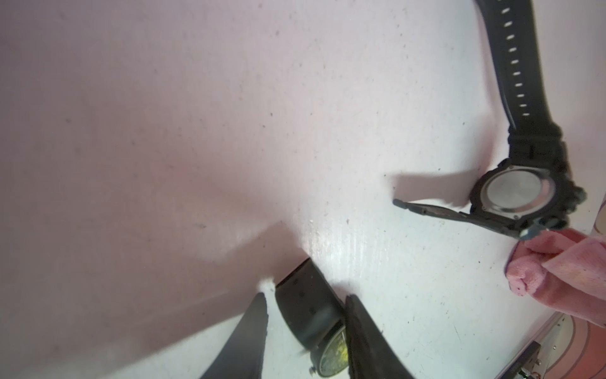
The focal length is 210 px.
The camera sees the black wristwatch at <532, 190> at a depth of 0.13 meters.
